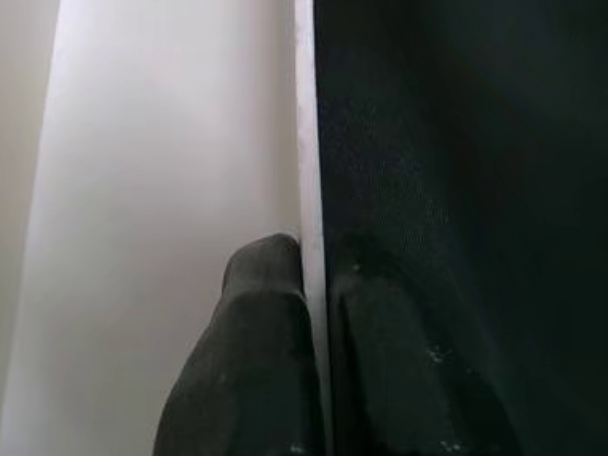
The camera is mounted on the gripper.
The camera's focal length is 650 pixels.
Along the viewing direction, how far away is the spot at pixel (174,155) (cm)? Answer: Approximately 14.7cm.
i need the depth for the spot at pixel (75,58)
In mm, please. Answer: Close to 158mm.
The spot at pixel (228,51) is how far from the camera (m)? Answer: The spot at pixel (228,51) sits about 0.150m away.
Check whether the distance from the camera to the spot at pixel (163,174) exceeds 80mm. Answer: Yes.
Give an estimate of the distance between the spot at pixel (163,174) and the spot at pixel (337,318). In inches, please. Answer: Straight line: 3.3in.
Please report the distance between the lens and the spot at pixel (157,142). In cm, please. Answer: 14.9cm.
